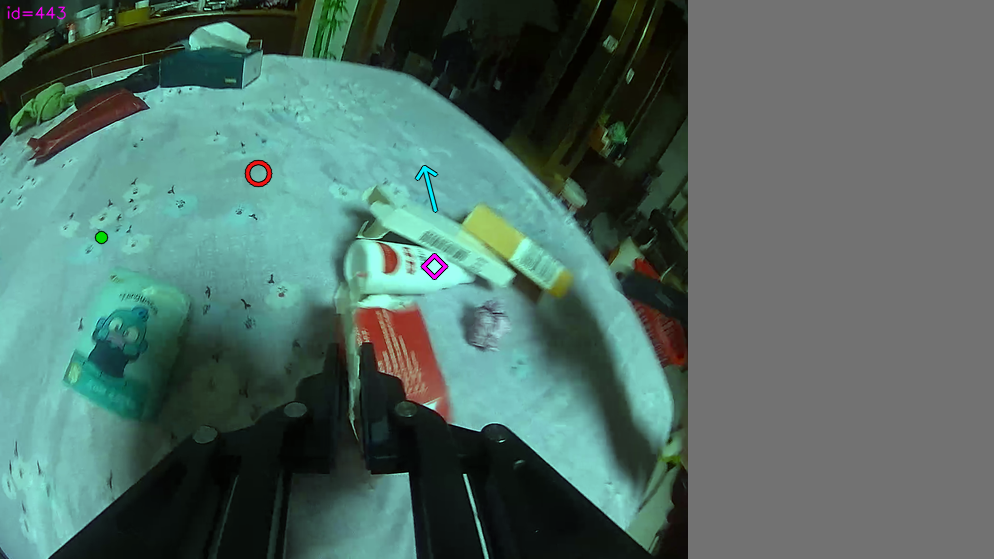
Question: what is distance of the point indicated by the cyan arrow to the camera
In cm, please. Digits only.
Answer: 28.9

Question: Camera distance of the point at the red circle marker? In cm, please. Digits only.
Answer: 22.0

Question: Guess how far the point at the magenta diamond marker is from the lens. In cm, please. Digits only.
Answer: 16.4

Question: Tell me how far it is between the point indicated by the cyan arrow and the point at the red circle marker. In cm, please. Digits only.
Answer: 17.4

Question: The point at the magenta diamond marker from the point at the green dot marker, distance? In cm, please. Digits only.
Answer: 22.3

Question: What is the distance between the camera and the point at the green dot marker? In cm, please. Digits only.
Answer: 15.0

